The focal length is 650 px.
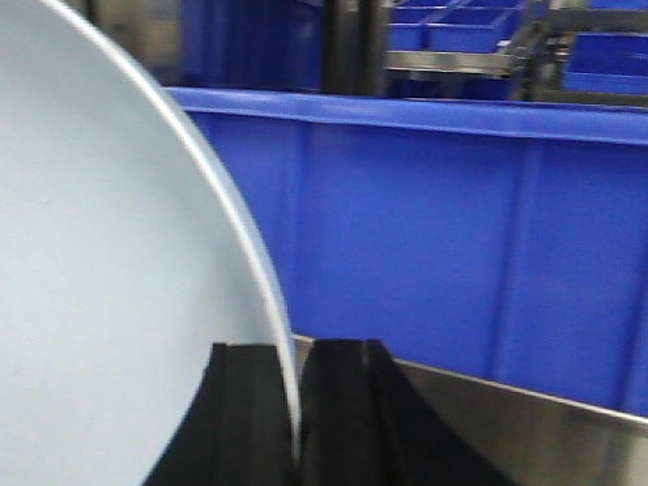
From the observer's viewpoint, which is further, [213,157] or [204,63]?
[204,63]

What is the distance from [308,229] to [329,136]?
60 mm

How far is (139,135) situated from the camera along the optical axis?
13.4 cm

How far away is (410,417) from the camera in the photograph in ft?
0.299

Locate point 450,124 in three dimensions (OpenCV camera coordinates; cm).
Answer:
(6.6, -6.2, 34.4)

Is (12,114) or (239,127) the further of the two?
(239,127)

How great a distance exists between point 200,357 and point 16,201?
0.059 meters

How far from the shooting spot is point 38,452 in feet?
0.526

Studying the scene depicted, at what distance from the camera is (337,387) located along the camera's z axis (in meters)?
0.102

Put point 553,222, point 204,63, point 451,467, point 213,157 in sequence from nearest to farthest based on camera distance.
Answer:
point 451,467 → point 213,157 → point 553,222 → point 204,63

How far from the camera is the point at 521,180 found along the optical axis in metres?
0.343

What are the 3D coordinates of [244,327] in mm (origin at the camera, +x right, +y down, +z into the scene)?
(-17, 18, 137)

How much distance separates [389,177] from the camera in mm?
373

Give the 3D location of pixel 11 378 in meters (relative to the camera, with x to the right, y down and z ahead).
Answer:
(-0.078, 0.034, 0.161)

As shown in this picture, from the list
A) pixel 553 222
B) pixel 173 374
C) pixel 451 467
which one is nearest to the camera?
pixel 451 467

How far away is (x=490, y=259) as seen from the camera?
36.4 centimetres

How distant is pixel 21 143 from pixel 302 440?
10.2cm

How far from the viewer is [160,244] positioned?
0.474ft

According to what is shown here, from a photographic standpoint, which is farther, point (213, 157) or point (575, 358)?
point (575, 358)

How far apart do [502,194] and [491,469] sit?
11.23 inches

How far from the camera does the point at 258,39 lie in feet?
3.177

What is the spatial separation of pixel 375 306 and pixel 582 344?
11.3 centimetres

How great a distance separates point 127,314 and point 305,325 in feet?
0.903
